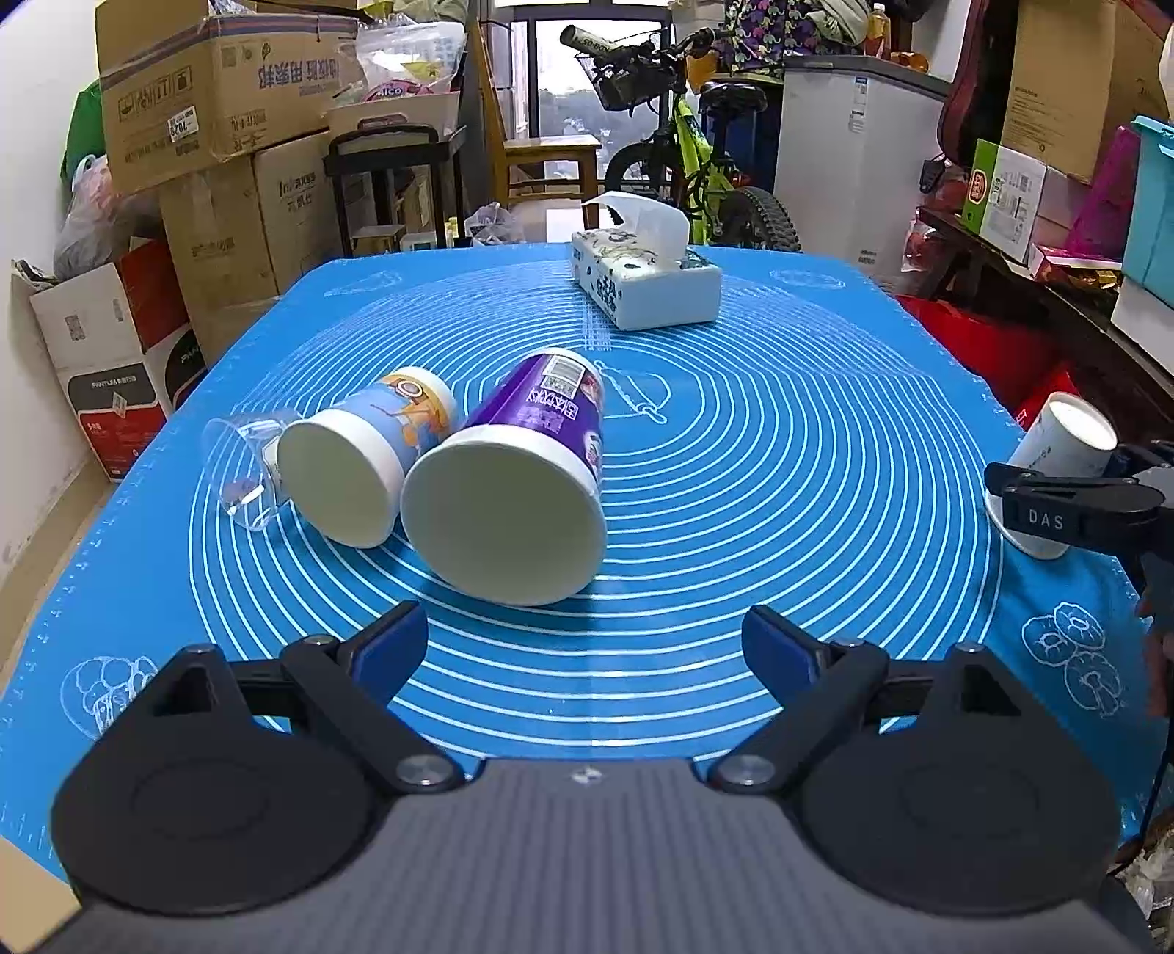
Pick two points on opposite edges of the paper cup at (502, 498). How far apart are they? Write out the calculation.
Physical span ≈ 9.5 cm
Edge pixels: (500, 383), (505, 603)
Apparent span = √((505 - 500)² + (603 - 383)²) = 220 px
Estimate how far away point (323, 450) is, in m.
0.218
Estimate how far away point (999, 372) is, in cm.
85.0
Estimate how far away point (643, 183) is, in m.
1.461
